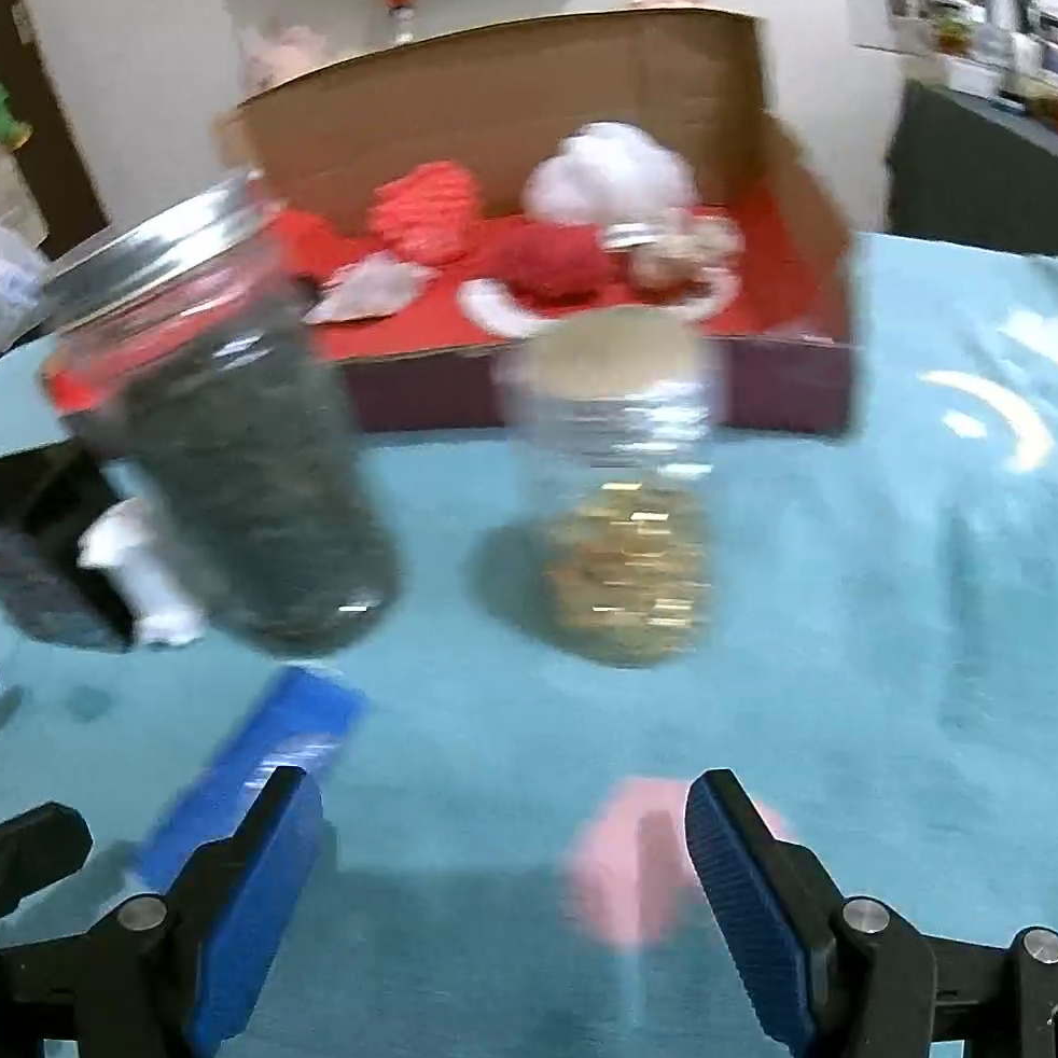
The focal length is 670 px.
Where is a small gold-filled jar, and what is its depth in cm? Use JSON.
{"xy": [614, 395], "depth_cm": 11.2}
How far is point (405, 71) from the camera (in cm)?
32.3
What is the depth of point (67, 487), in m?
0.17
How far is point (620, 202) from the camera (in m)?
0.29
